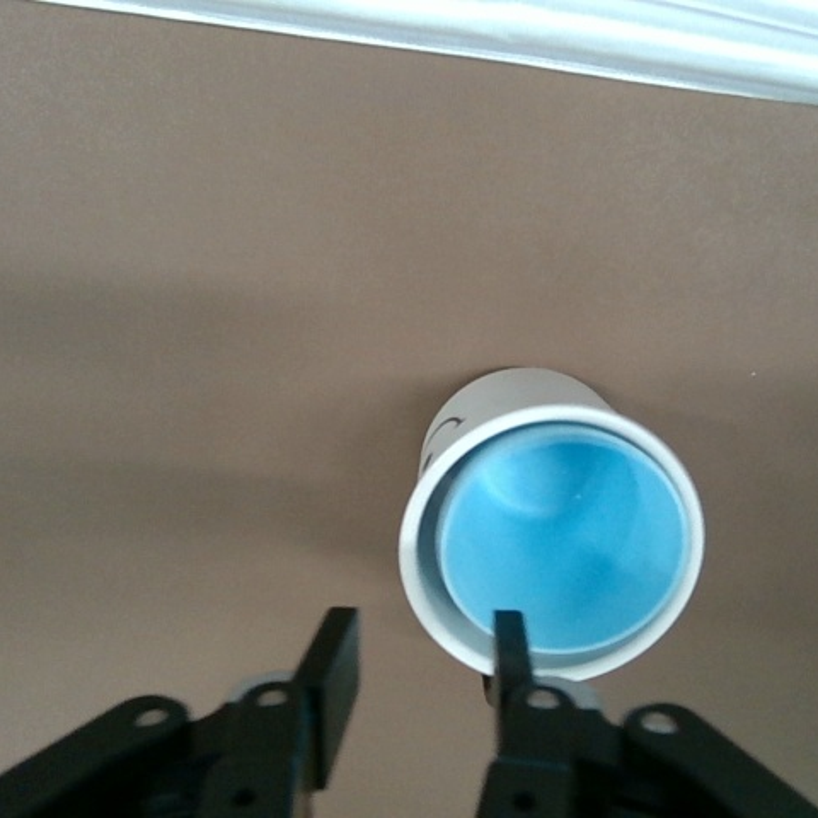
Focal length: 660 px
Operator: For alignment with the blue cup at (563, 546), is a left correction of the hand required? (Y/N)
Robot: N
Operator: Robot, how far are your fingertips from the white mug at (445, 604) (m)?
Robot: 0.038 metres
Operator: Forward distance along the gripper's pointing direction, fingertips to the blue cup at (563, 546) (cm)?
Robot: 9.3 centimetres
